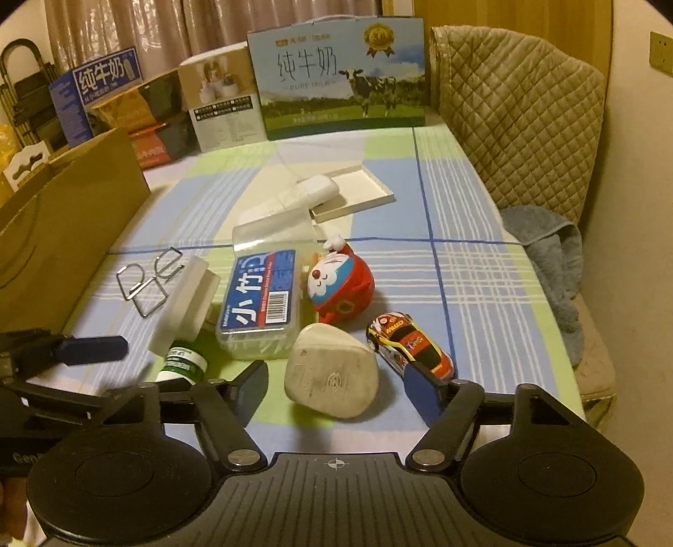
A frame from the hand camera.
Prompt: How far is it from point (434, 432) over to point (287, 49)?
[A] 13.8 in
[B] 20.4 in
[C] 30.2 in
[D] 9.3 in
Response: B

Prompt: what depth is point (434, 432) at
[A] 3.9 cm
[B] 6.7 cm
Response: B

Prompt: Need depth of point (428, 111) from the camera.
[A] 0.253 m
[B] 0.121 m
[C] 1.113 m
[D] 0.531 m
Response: D

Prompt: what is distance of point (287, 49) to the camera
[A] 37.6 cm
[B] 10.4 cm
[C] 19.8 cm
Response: A

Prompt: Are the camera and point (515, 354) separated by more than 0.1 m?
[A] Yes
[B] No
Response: A

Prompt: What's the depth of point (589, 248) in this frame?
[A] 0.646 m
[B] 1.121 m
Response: A

